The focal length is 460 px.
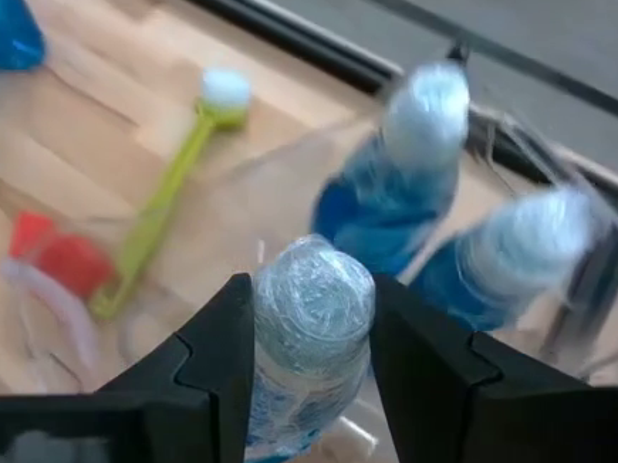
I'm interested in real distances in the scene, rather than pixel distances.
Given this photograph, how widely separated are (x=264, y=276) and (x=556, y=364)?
0.259m

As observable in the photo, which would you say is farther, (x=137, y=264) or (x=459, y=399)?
(x=137, y=264)

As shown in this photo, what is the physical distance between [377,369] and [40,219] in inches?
10.12

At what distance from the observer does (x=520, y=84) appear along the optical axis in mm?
1501

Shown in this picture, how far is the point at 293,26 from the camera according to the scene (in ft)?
1.251

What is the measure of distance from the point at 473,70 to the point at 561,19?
0.433 meters

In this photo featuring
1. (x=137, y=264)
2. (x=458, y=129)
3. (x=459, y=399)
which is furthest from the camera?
(x=137, y=264)

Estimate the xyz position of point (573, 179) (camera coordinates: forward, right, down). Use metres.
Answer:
(0.339, 0.186, -0.037)

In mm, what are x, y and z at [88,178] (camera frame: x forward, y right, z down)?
(323, -160, -39)

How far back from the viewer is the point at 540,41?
62.46 inches

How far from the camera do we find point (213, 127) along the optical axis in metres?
0.349

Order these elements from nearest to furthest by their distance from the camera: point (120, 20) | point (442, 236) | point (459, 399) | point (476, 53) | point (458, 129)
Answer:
point (459, 399)
point (458, 129)
point (442, 236)
point (120, 20)
point (476, 53)

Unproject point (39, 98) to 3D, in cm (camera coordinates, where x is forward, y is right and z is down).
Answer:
(34.7, -21.4, -10.5)

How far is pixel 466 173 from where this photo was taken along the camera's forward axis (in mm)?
346

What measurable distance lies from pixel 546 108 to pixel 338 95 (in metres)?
1.335

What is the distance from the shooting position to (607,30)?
1633 mm

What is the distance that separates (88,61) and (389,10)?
144.8 cm

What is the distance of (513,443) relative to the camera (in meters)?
0.054

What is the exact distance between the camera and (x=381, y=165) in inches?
7.67

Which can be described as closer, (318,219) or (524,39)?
(318,219)

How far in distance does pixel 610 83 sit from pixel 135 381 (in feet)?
6.045

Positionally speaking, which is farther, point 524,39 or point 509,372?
point 524,39

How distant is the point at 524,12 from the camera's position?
1643mm
